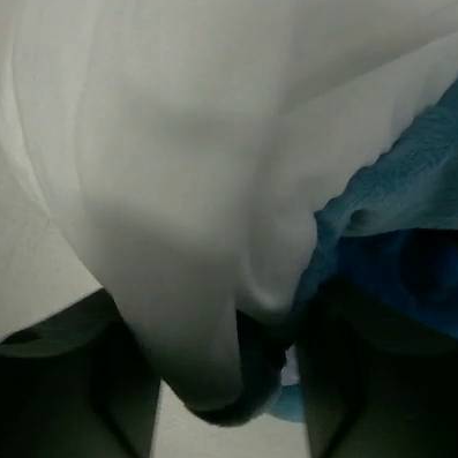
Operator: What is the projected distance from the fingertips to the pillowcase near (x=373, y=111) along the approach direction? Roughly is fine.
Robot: around 0.01 m
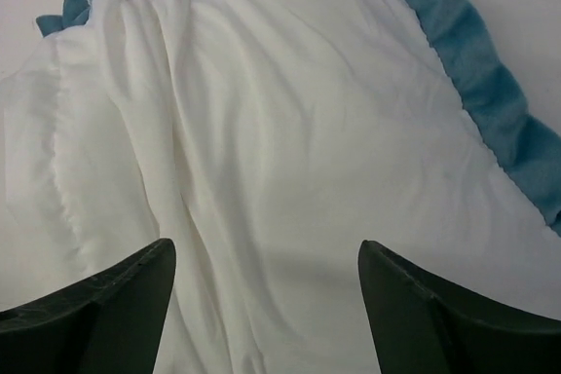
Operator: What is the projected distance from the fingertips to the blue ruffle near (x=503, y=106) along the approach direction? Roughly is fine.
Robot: around 0.12 m
